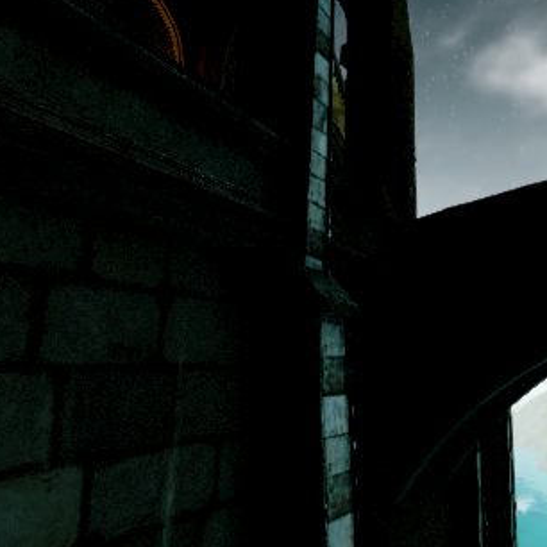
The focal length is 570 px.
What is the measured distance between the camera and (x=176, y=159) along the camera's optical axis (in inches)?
196

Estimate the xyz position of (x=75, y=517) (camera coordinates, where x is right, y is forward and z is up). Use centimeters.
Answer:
(-129, 420, -160)

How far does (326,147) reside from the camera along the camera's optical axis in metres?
6.68

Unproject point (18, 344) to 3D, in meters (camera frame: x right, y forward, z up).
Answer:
(-1.56, 3.85, -0.41)

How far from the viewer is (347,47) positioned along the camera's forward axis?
373 inches

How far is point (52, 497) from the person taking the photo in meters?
4.06

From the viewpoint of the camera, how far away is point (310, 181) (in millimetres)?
6329

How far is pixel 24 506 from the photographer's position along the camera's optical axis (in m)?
3.89

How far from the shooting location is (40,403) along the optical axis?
398cm

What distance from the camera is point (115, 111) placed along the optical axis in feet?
14.5

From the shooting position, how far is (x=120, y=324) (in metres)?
4.52
